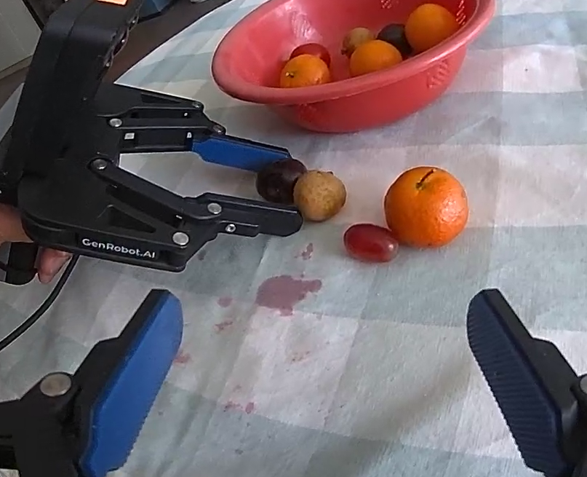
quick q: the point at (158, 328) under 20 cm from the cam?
yes
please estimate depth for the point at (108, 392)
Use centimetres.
7.9 cm
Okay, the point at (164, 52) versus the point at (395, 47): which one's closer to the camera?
the point at (395, 47)
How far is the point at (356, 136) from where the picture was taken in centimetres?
27.1 cm
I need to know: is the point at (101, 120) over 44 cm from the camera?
no
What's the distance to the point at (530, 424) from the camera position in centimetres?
7.6 cm
